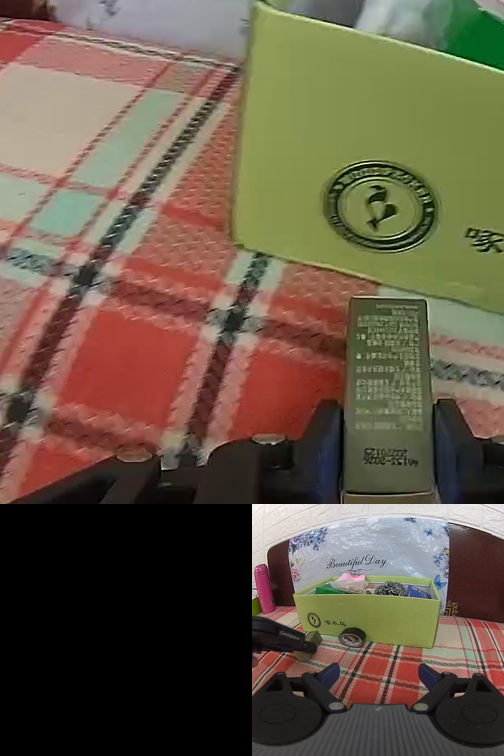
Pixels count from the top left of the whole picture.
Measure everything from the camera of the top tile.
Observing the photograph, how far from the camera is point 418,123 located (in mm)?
161

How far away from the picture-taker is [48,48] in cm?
31.0

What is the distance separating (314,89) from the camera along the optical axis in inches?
6.42

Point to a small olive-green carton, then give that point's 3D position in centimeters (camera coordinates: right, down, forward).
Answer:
[386, 392], at (3.2, 3.4, 14.4)

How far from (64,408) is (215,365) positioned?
4.6 centimetres

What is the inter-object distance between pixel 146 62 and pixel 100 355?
18.0 cm

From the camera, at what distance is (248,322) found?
0.192 meters

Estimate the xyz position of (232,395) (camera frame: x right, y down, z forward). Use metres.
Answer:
(-0.006, 0.041, 0.173)

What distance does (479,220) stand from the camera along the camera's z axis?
17.7 cm

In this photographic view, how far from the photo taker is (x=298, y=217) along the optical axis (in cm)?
19.6

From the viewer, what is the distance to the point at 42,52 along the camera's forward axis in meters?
0.305

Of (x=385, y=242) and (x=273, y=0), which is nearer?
(x=273, y=0)

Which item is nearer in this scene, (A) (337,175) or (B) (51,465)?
(B) (51,465)

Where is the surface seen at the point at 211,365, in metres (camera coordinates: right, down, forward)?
(-0.013, 0.033, 0.180)

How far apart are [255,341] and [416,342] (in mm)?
53

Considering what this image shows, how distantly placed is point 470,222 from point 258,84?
0.251ft

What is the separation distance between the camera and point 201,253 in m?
0.210

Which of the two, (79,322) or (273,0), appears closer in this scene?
(273,0)
